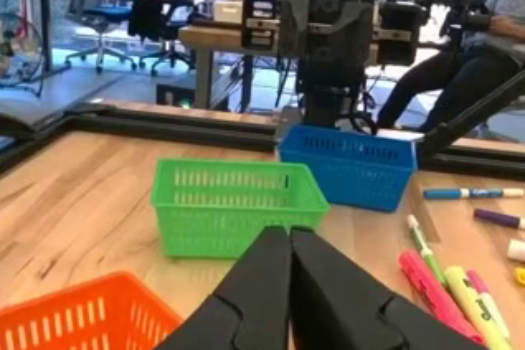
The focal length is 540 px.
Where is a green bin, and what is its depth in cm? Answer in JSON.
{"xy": [261, 189], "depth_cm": 55.2}
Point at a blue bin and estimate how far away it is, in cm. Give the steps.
Pixel: (364, 165)
Edge pixels: (281, 158), (408, 178)
Size in the image = √((408 - 281)² + (178 - 158)²) = 129 px
Real size ≈ 13.8 cm
Depth = focal length · real size / size in the image = 540 · 13.8 / 129 = 57.8 cm
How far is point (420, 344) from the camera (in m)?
0.061
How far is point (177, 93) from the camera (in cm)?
275.9
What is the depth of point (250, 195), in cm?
55.8
